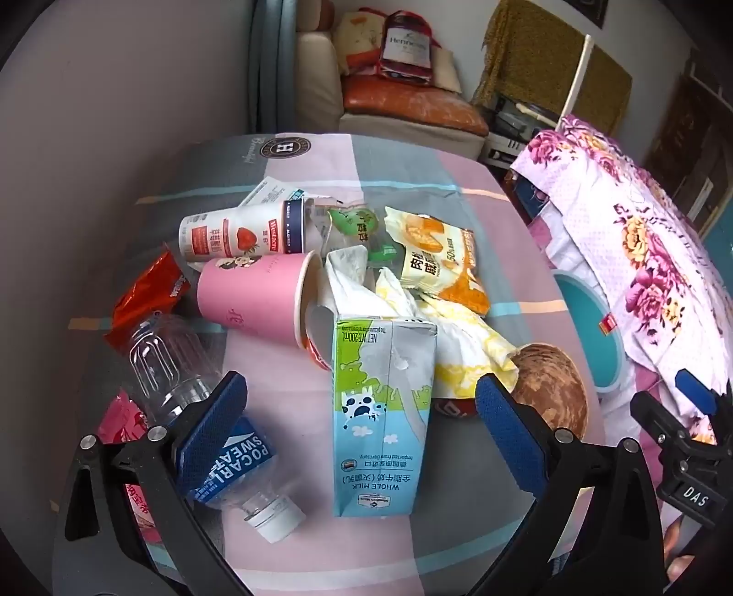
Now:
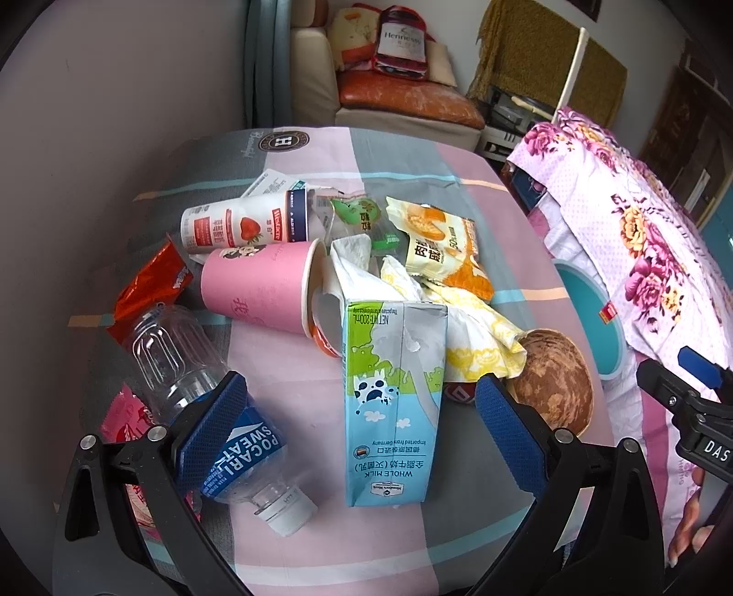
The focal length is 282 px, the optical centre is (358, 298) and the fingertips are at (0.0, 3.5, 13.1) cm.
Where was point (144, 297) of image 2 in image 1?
[141, 305]
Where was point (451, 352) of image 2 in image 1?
[442, 368]
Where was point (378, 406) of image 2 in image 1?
[366, 421]
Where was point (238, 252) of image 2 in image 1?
[234, 262]
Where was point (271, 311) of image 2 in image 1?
[265, 322]
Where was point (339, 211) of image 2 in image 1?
[336, 222]
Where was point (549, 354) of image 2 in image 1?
[545, 368]
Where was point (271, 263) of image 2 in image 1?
[266, 275]
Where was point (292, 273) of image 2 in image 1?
[286, 286]
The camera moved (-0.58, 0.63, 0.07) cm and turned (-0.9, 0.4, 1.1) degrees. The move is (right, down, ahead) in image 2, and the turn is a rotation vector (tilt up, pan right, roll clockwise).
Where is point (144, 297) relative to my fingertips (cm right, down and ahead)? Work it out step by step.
In image 1: (141, 305)
Lens distortion: too large to triangulate
Depth ≈ 15.7 cm
Right of the camera ≈ -15.2 cm
Down from the camera ≈ -0.1 cm
From the fingertips = (right, down, depth) - fingertips = (-15.2, -0.1, 15.7) - (0.0, 3.5, 13.1) = (-15.2, -3.6, 2.6) cm
Between the fingers? no
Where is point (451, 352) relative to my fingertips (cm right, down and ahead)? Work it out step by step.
In image 1: (442, 368)
Lens distortion: small
Without the rotation = (442, 368) rotated by (0.9, -0.4, -1.1) degrees = (441, 362)
Shift in x = 441 - 451 = -10 px
Pixels from centre = 441 - 358 = 83 px
Depth = (focal length × move right - pixels from centre × move ahead) / shift = (282 × (-0.58) - 83 × 0.07) / (-10) = (-163.56 - 5.81) / (-10) = -169.37 / (-10) = 16.9 cm
Right of the camera ≈ 5.9 cm
Down from the camera ≈ 3.4 cm
From the fingertips = (right, down, depth) - fingertips = (5.9, 3.4, 16.9) - (0.0, 3.5, 13.1) = (5.9, -0.1, 3.8) cm
Between the fingers? no
